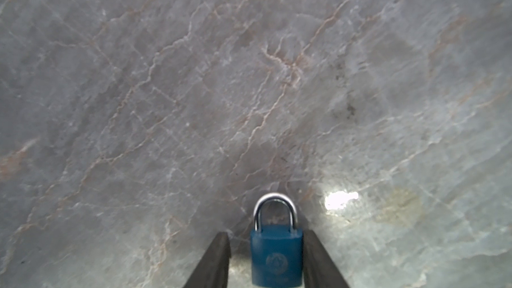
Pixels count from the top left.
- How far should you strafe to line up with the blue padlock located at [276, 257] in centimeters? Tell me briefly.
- Approximately 0.7 centimeters to the right.
